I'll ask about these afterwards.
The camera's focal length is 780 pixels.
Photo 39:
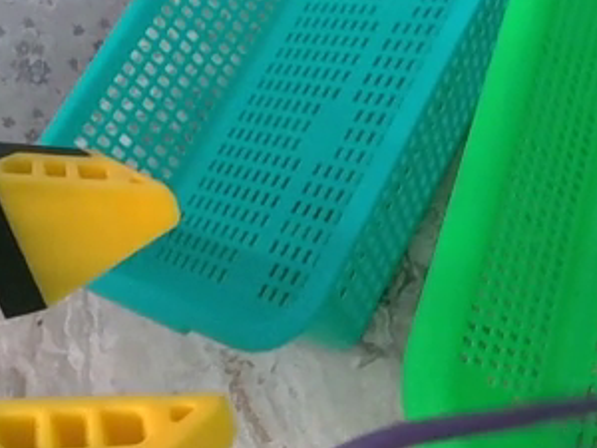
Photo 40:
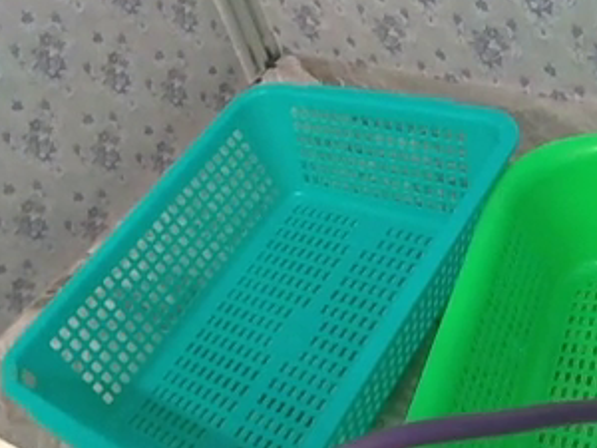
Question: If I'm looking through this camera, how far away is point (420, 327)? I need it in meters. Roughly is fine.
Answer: ~0.55 m

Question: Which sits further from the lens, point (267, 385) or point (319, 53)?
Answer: point (319, 53)

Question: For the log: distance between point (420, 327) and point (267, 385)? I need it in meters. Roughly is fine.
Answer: ~0.13 m

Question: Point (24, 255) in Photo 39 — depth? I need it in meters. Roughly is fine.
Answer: ~0.26 m

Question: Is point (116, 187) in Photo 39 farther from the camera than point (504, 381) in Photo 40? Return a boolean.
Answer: false

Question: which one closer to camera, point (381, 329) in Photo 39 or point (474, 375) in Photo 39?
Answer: point (474, 375) in Photo 39

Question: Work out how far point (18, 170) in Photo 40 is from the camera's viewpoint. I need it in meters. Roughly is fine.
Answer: ~0.78 m

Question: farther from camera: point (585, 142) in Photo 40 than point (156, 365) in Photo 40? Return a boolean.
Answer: false

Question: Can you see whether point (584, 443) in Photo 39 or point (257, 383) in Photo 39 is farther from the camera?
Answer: point (257, 383) in Photo 39

